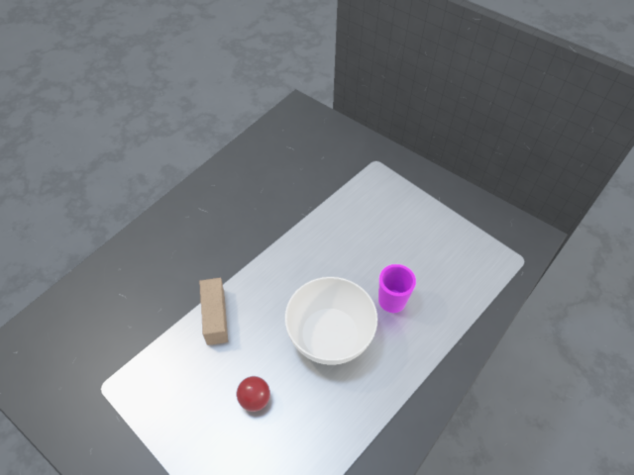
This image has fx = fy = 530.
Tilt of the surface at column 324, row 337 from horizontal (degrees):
0
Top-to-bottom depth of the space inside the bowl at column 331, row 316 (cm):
5
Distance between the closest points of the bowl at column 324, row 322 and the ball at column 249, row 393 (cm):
6
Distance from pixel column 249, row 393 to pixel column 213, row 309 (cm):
13
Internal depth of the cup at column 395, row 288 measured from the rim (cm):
6
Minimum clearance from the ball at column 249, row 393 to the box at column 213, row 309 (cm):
7
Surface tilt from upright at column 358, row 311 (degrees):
31
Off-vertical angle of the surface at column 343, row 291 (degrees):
19
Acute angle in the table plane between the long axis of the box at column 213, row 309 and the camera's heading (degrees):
10
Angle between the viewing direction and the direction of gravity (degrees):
35
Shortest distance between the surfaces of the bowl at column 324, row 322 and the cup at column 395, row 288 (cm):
2
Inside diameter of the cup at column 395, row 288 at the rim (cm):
4
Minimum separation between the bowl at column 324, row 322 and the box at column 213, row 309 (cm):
8
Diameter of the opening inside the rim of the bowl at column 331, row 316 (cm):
11
